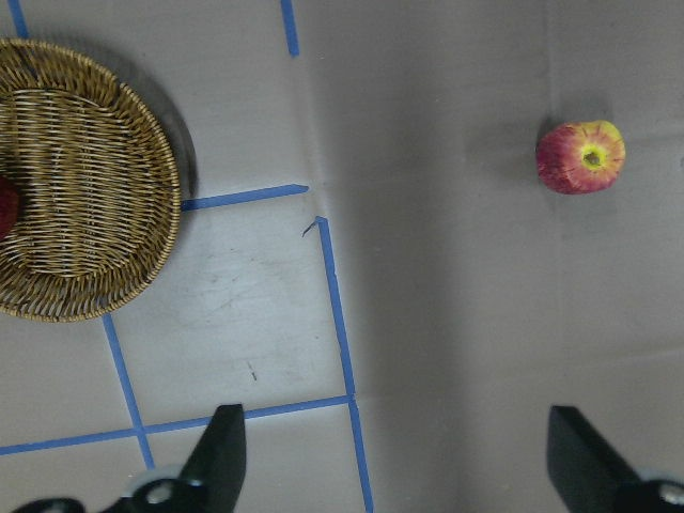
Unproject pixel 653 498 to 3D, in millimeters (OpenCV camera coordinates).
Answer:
(59, 47, 96)

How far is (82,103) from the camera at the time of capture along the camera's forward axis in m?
0.460

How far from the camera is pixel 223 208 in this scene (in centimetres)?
49.7

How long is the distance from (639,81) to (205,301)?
0.486m

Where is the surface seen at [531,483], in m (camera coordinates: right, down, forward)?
(0.219, 0.276, 0.604)

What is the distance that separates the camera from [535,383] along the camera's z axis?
1.861 ft

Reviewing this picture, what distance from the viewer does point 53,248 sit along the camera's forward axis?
492mm

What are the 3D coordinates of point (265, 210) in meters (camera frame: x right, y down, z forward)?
(-0.086, -0.046, 0.500)

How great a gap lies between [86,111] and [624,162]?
52.7 centimetres

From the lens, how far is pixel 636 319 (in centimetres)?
55.2

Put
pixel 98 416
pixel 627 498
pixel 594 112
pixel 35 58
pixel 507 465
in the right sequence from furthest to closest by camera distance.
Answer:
1. pixel 507 465
2. pixel 98 416
3. pixel 594 112
4. pixel 35 58
5. pixel 627 498

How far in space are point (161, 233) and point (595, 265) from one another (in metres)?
0.445

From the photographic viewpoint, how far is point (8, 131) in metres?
0.463

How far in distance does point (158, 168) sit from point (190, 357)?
0.205 metres

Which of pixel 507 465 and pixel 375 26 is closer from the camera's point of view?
pixel 375 26

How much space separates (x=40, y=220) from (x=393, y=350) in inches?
14.99

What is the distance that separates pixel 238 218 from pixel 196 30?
6.94 inches

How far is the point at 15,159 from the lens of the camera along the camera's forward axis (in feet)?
1.542

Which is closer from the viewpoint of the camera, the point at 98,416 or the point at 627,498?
the point at 627,498

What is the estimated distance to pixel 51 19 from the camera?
0.444 meters

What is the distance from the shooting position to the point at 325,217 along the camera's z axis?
50.5 centimetres

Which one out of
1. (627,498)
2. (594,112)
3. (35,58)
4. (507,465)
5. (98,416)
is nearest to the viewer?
(627,498)

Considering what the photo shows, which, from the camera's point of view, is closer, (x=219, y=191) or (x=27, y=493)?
(x=219, y=191)
